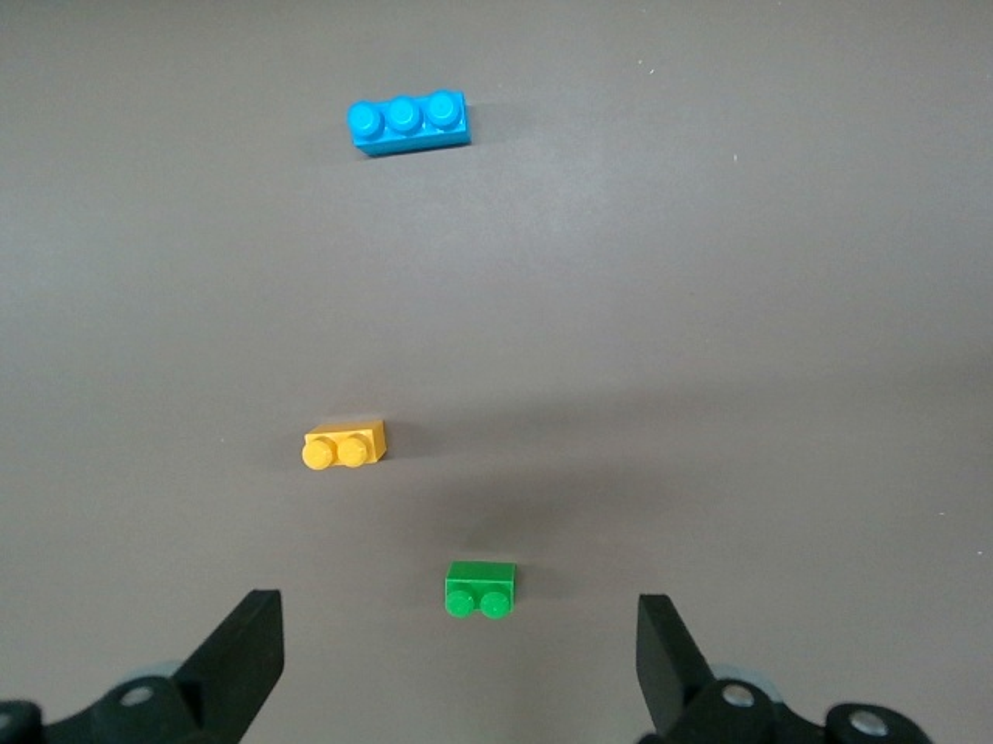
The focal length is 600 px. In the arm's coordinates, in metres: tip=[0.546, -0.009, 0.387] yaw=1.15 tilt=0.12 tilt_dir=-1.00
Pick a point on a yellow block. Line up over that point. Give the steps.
Yellow block: pixel (352, 445)
Going straight down, the gripper lands at: (518, 366)
Error right in the picture ≈ -0.142 m
Error up in the picture ≈ -0.060 m
Picture right, in the arm's axes = (cos(yaw), sin(yaw)) = (cos(1.15), sin(1.15)) = (0.408, 0.913)
Picture up, in the arm's axes = (-sin(yaw), cos(yaw)) = (-0.913, 0.408)
Move = error right × picture right + error up × picture up = -0.142 × (0.408, 0.913) + (-0.060) × (-0.913, 0.408) = (-0.003, -0.154) m
Target = tip + move = (0.546, -0.009) + (-0.003, -0.154) = (0.543, -0.163) m
Length of the move = √((-0.003)² + (-0.154)²) = 0.154 m
Lined up before moving (within 0.02 m)? 0.154 ≥ 0.02, so no
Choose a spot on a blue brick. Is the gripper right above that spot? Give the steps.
Blue brick: pixel (401, 124)
Going straight down, the gripper lands at: (518, 366)
Error right in the picture ≈ -0.089 m
Error up in the picture ≈ 0.203 m
Picture right, in the arm's axes = (cos(yaw), sin(yaw)) = (cos(1.15), sin(1.15)) = (0.408, 0.913)
Picture up, in the arm's axes = (-sin(yaw), cos(yaw)) = (-0.913, 0.408)
Move = error right × picture right + error up × picture up = -0.089 × (0.408, 0.913) + 0.203 × (-0.913, 0.408) = (-0.222, 0.002) m
Target = tip + move = (0.546, -0.009) + (-0.222, 0.002) = (0.324, -0.007) m
Length of the move = √((-0.222)² + 0.002²) = 0.222 m
Lined up (within 0.02 m)? 0.222 ≥ 0.02, so no
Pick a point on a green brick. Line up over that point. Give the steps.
Green brick: pixel (477, 585)
Going straight down, the gripper lands at: (518, 366)
Error right in the picture ≈ -0.037 m
Error up in the picture ≈ -0.195 m
Picture right, in the arm's axes = (cos(yaw), sin(yaw)) = (cos(1.15), sin(1.15)) = (0.408, 0.913)
Picture up, in the arm's axes = (-sin(yaw), cos(yaw)) = (-0.913, 0.408)
Move = error right × picture right + error up × picture up = -0.037 × (0.408, 0.913) + (-0.195) × (-0.913, 0.408) = (0.163, -0.113) m
Target = tip + move = (0.546, -0.009) + (0.163, -0.113) = (0.709, -0.122) m
Length of the move = √(0.163² + (-0.113)²) = 0.198 m
Lined up before moving (within 0.02 m)? 0.198 ≥ 0.02, so no
